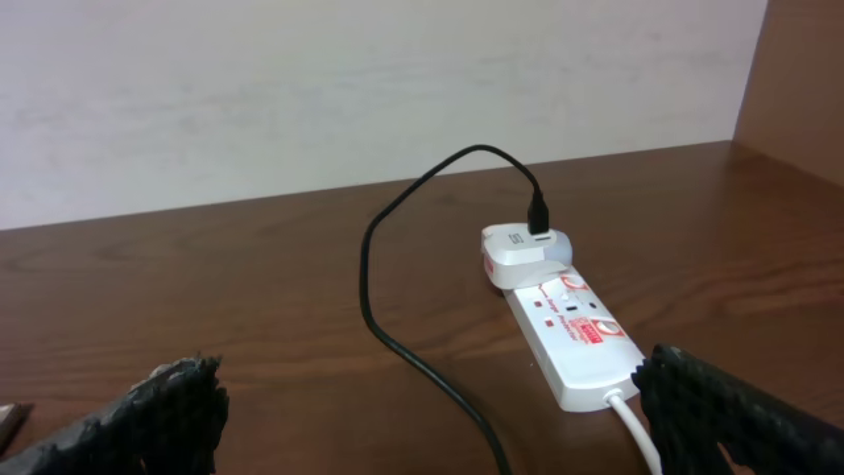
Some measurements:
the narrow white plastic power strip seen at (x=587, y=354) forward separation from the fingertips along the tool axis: 0.16 m.
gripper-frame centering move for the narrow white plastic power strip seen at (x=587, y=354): Right 0.11 m and down 0.12 m.
